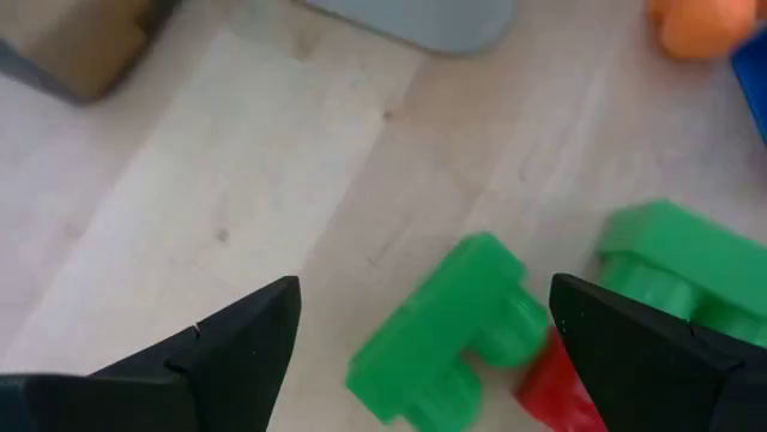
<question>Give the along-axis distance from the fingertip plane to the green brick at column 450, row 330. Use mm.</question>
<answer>The green brick at column 450, row 330: 8 mm.</answer>
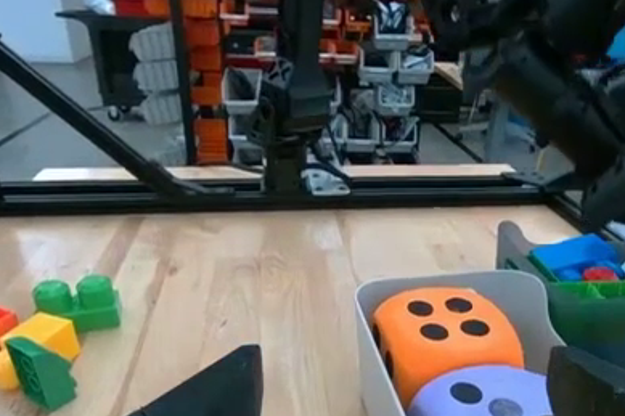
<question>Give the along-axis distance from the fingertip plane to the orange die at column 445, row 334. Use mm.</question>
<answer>The orange die at column 445, row 334: 177 mm.</answer>
